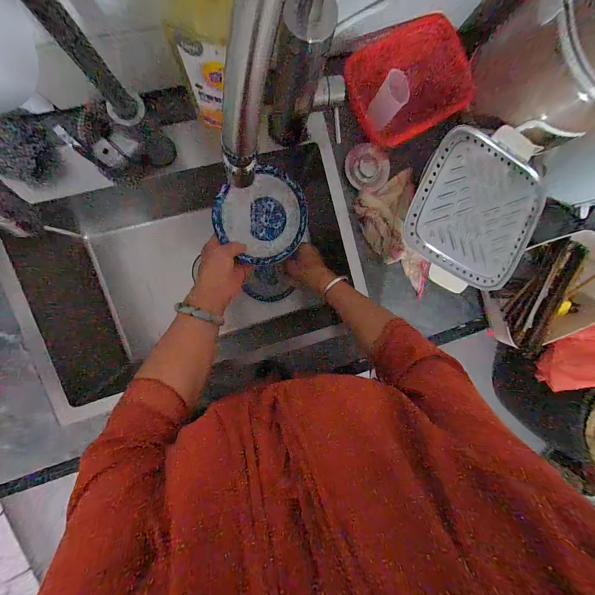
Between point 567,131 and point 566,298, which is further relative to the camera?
point 566,298

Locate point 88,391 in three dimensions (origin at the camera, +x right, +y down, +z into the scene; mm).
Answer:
(-373, 168, 455)

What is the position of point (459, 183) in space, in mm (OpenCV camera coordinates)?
(265, -187, 417)

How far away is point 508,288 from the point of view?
0.46 metres

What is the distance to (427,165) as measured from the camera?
1.353 ft

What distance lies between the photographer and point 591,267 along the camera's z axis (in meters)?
0.48

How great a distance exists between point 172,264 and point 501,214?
69.9 centimetres

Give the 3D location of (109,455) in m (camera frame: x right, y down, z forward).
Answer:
(-0.182, 0.152, 0.246)

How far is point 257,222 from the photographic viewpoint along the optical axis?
0.44m

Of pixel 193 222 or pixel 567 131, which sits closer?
pixel 567 131

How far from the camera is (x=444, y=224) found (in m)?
0.42

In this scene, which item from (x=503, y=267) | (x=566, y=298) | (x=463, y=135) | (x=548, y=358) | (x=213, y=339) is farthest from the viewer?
(x=548, y=358)

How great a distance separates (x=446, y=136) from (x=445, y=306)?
0.990 feet

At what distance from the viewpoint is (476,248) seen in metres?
0.44

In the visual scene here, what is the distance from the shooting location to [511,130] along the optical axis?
411 millimetres

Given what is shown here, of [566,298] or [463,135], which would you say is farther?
[566,298]

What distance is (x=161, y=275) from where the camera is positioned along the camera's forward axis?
63.4cm

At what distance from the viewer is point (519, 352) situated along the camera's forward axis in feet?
1.53

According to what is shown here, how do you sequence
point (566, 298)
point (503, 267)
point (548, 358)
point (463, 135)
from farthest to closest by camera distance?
1. point (548, 358)
2. point (566, 298)
3. point (503, 267)
4. point (463, 135)

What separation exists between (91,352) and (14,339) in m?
0.11

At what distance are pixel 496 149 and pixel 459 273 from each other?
0.684 feet

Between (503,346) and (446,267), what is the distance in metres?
0.20

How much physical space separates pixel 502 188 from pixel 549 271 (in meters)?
0.20
